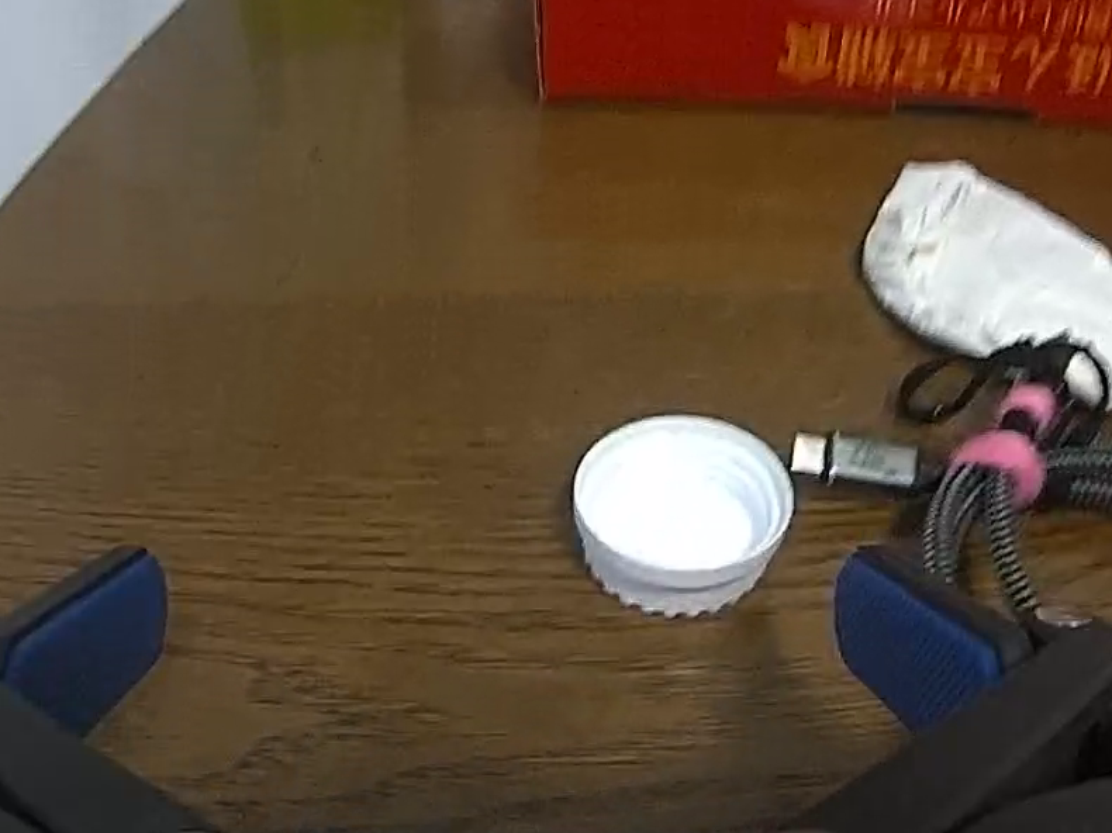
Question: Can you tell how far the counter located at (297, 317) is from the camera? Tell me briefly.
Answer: Relative to the camera, the counter located at (297, 317) sits at a depth of 27.4 centimeters.

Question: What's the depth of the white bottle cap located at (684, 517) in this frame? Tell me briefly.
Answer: The white bottle cap located at (684, 517) appears at a camera distance of 18.6 centimeters.

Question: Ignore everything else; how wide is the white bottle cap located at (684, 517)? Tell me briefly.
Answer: The real width of the white bottle cap located at (684, 517) is roughly 4.1 centimeters.

